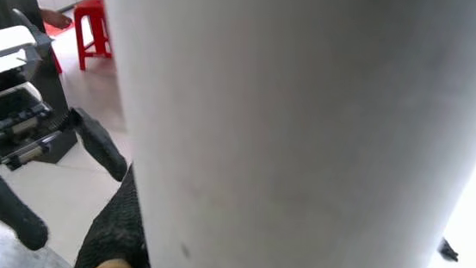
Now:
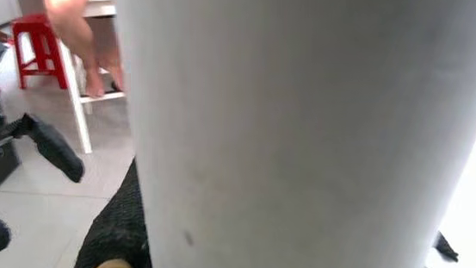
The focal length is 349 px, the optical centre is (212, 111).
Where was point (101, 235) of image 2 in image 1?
on the gripper
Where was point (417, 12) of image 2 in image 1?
out of view
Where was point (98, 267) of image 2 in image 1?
on the gripper
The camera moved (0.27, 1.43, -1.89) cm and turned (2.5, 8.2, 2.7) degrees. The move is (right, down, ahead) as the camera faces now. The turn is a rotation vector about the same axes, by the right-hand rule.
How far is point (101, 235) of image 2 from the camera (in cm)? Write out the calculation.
In image 1: it moves with the camera, so can't triangulate
Depth ≈ 6.6 cm
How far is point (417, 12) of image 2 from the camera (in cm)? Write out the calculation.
In image 1: out of view, so can't triangulate
Depth ≈ 4.2 cm
